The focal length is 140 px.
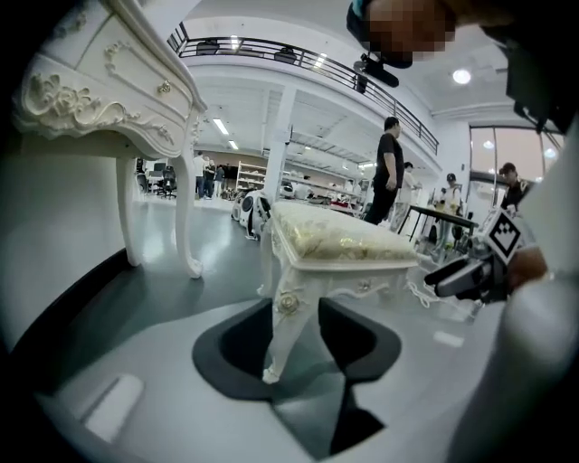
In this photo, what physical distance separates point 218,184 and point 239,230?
5290 millimetres

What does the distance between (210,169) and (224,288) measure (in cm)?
569.9

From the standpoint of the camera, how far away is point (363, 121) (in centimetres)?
242.7

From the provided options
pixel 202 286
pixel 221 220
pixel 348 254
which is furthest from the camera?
pixel 221 220

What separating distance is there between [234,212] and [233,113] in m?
3.52

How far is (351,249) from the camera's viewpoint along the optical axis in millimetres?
137

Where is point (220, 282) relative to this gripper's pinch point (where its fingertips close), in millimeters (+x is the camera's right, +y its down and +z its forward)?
(-352, 195, 488)

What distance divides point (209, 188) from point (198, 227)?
15.206ft

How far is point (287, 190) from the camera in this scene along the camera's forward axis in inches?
102.65

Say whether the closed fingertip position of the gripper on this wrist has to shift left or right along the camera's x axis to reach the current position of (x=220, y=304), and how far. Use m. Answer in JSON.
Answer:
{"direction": "left", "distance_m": 0.294}

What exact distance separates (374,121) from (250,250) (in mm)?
3637

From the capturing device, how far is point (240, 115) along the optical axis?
3117 mm

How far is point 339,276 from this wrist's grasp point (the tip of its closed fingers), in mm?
51

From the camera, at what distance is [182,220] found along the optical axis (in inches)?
17.93

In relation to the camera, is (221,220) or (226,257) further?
(221,220)

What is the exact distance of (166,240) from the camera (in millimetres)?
846

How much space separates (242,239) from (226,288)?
66.8 cm

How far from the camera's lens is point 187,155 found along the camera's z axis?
381 mm

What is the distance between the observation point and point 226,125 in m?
3.67

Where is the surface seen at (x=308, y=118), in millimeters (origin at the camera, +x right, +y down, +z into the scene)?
(441, -3014, 3003)

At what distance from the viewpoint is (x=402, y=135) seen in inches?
98.27

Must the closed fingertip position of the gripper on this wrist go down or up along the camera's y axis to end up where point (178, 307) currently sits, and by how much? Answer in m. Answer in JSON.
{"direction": "down", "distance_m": 0.236}

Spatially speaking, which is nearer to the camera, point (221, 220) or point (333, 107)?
point (221, 220)

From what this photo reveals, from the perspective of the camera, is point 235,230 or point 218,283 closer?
point 218,283

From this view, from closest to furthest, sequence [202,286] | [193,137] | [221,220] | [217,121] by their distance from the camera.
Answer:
[193,137] < [202,286] < [221,220] < [217,121]

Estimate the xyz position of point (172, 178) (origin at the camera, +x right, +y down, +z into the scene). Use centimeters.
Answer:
(-410.2, -182.8, 366.6)

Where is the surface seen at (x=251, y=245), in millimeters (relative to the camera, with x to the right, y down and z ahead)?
(-332, 116, 1098)
